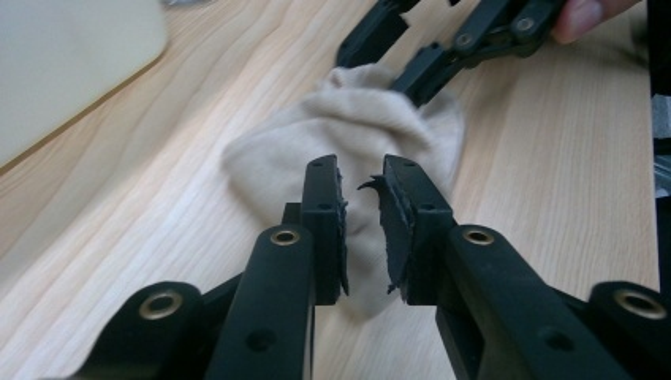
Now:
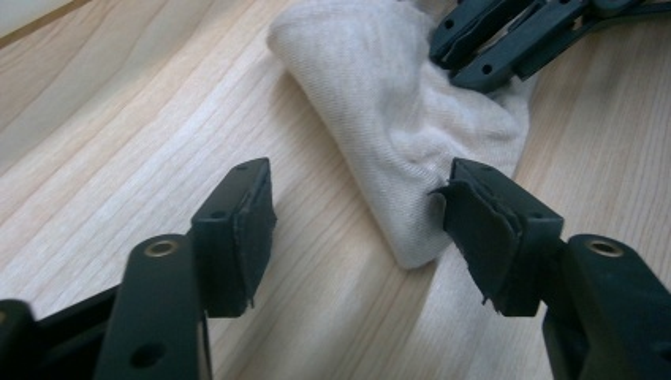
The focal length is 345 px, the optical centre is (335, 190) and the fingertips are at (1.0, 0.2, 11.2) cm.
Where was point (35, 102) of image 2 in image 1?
[46, 208]
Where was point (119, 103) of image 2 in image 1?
[115, 201]
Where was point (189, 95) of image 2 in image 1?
[173, 186]
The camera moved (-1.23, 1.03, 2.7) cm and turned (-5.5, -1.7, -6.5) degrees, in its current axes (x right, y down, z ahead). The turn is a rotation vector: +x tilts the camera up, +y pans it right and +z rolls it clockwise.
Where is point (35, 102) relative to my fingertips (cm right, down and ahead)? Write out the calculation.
Match in image 1: (46, 208)
Lens distortion: small
With the camera's turn undone = (46, 208) rotated by (5.5, 1.7, 6.5) degrees = (64, 143)
Disparity in y = 143 - 102 = 41 px
Pixels from centre = 143 - 190 = -47 px
Depth = (focal length × move down - pixels from centre × move ahead) / disparity = (345 × 1.03 - (-47) × 2.7) / 41 = (355.35 - (-126.9)) / 41 = 482.25 / 41 = 11.8 cm
Right of the camera ≈ -10.4 cm
Down from the camera ≈ -3.1 cm
Offset = (right, down, depth) - fingertips = (-10.4, -3.1, 11.8) - (1.0, 0.2, 11.2) = (-11.4, -3.3, 0.6) cm
Between the fingers? no
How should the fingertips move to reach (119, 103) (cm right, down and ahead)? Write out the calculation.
Match in image 1: (115, 201)
Lens distortion: small
With the camera's turn undone = (115, 201) rotated by (5.5, 1.7, 6.5) degrees = (130, 144)
Disparity in y = 144 - 103 = 41 px
Pixels from centre = 144 - 190 = -46 px
Depth = (focal length × move down - pixels from centre × move ahead) / disparity = (345 × 1.03 - (-46) × 2.7) / 41 = (355.35 - (-124.2)) / 41 = 479.55 / 41 = 11.7 cm
Right of the camera = (x - centre x) × depth / focal length = (119 - 335) × 11.7 / 345 = -7.3 cm
Down from the camera = (y - centre y) × depth / focal length = (103 - 190) × 11.7 / 345 = -3.0 cm
Offset = (right, down, depth) - fingertips = (-7.3, -3.0, 11.7) - (1.0, 0.2, 11.2) = (-8.3, -3.2, 0.5) cm
Between the fingers? no
